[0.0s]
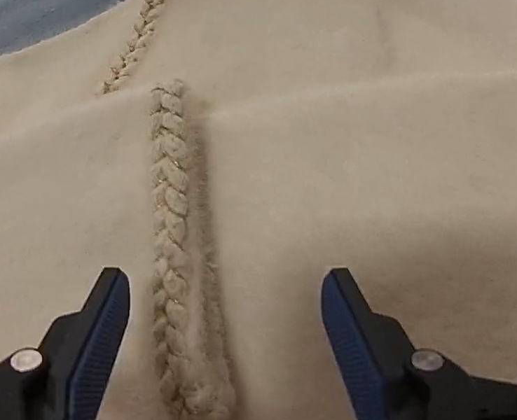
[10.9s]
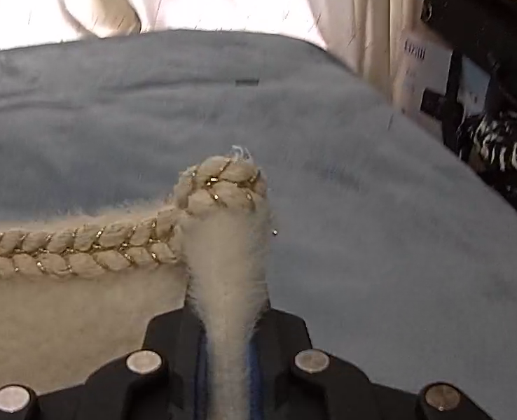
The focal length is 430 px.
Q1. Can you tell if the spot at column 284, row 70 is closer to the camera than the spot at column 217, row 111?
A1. nope

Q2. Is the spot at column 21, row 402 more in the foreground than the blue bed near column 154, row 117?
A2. yep

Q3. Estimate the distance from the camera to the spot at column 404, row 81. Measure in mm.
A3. approximately 1130 mm

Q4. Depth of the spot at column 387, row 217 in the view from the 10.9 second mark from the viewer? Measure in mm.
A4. approximately 442 mm

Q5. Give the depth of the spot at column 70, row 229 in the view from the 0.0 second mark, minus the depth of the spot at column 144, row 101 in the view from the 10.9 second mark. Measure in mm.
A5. -491 mm

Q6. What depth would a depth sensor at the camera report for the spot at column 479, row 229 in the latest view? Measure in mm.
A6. approximately 427 mm

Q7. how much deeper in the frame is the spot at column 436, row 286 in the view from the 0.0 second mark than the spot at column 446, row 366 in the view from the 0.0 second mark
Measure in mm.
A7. approximately 46 mm

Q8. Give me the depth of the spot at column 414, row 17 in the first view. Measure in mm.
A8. approximately 161 mm

